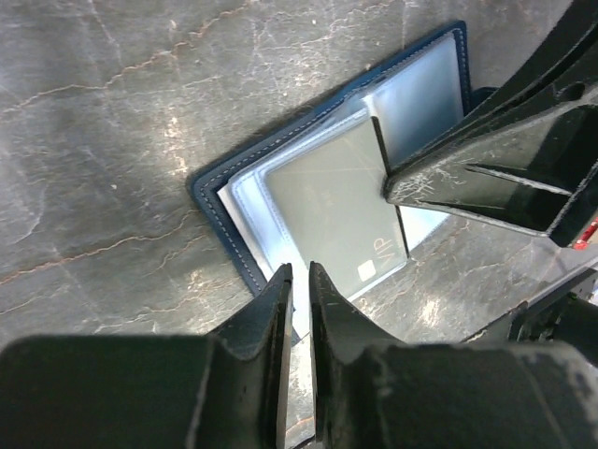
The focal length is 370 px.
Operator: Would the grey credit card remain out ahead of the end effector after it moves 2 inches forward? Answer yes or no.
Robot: no
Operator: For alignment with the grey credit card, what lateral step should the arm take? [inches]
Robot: right by 0.8
